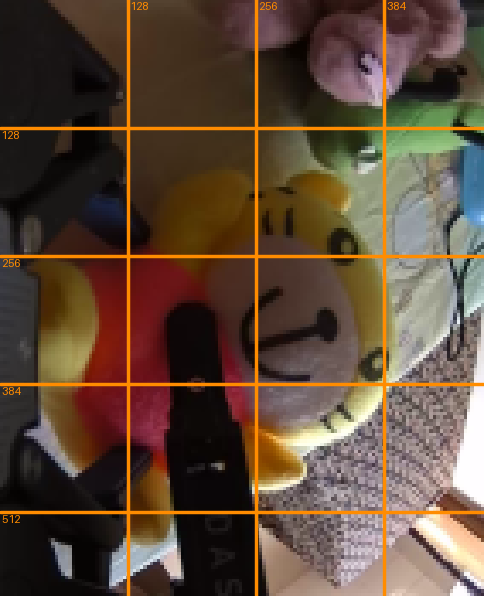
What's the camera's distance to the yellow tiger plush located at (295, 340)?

14.3 centimeters.

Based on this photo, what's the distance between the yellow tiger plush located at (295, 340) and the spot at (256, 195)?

5.8 centimeters.

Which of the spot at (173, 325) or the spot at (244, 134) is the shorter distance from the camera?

The spot at (173, 325).

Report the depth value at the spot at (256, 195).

15.1 centimeters.

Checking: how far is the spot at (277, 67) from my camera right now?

18.0 centimeters.

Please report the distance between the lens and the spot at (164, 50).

14.9 centimeters.

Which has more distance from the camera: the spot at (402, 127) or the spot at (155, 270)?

The spot at (402, 127).

